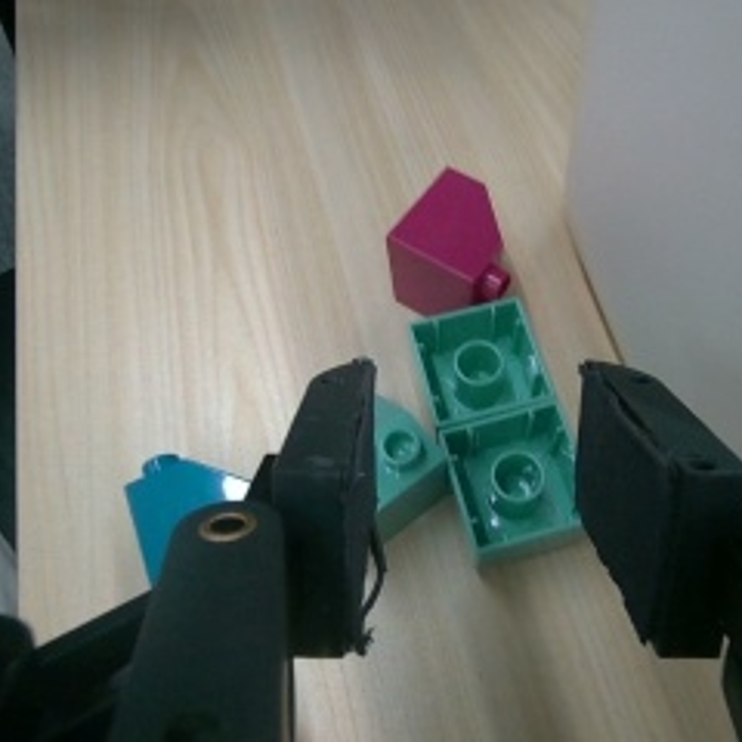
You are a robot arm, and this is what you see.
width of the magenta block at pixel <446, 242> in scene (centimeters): 3.1
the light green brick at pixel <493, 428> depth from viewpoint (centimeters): 16.7
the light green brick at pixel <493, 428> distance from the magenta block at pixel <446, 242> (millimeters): 53
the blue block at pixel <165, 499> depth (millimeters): 154
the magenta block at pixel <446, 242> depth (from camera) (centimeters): 18.3
